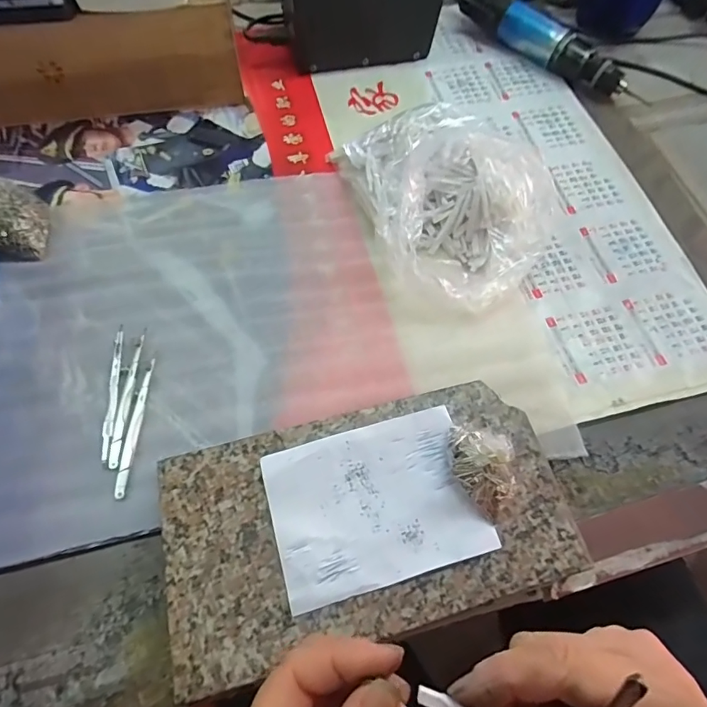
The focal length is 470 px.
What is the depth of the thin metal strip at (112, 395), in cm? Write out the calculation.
Opposite edges: (122, 327), (103, 463)
Actual size ≈ 10.1 cm
Apparent size = √((122 - 103)² + (463 - 327)²) = 137 px
Distance = focal length · actual size / apparent size = 470 · 10.1 / 137 = 34.6 cm
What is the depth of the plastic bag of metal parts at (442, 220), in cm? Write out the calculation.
Opposite edges: (405, 110), (516, 287)
Actual size ≈ 17.4 cm
Apparent size = √((516 - 405)² + (287 - 110)²) = 209 px
Distance = focal length · actual size / apparent size = 470 · 17.4 / 209 = 39.1 cm
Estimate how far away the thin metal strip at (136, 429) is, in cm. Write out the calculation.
Opposite edges: (152, 359), (118, 500)
Actual size ≈ 10.4 cm
Apparent size = √((152 - 118)² + (500 - 359)²) = 145 px
Distance = focal length · actual size / apparent size = 470 · 10.4 / 145 = 33.7 cm
